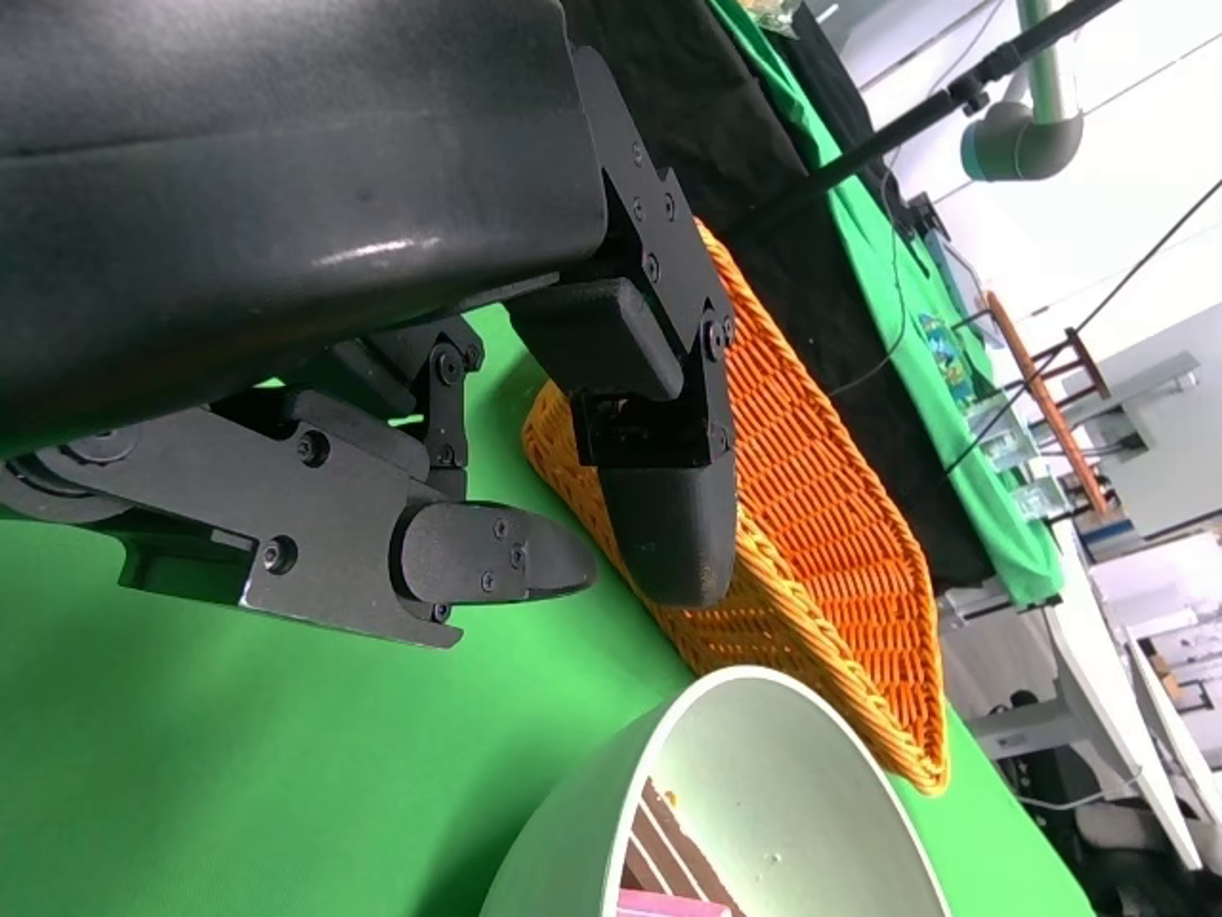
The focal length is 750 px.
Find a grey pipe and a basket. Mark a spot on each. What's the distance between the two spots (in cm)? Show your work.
Grey pipe: at (1016, 144), depth: about 125.3 cm
Basket: at (867, 639), depth: about 45.5 cm
Offset across the image: about 82.4 cm
Depth offset = 125.3 - 45.5 = 79.8 cm
Distance = sqrt(offset across the image^2 + depth offset^2) = sqrt(82.4^2 + 79.8^2) = 114.7 cm
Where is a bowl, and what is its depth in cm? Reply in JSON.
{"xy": [783, 797], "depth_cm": 31.0}
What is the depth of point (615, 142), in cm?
10.6
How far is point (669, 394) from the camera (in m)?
0.122
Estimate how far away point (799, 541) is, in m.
0.490
